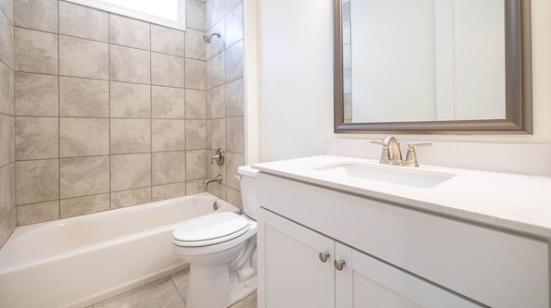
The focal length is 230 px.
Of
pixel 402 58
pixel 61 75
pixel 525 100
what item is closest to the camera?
pixel 525 100

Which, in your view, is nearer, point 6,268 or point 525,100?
point 525,100

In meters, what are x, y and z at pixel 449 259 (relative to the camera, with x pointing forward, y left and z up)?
(0.48, -0.36, -0.22)

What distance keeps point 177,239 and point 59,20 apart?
1.85 m

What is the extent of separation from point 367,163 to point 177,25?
2.15 metres

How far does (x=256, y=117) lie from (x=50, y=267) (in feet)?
4.96

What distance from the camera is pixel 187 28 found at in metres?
2.17

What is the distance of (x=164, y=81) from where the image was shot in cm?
206

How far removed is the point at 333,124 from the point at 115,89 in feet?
5.86

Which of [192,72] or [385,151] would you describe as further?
[192,72]

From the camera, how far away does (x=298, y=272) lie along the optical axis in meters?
0.82

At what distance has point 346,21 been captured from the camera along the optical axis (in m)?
1.24

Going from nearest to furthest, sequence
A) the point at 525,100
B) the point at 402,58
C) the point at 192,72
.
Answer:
the point at 525,100 < the point at 402,58 < the point at 192,72

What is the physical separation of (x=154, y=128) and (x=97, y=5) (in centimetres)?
104

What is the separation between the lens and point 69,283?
1226mm

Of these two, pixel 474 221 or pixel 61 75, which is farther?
pixel 61 75

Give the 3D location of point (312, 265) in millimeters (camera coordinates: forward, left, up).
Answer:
(770, -123, -376)

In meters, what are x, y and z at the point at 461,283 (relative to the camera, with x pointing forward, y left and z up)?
(0.47, -0.37, -0.26)

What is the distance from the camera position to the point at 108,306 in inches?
51.3

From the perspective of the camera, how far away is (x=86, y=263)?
50.1 inches

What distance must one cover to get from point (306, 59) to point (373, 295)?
1264 millimetres

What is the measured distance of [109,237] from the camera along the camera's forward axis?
1.78 meters

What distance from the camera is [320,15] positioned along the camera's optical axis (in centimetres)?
134
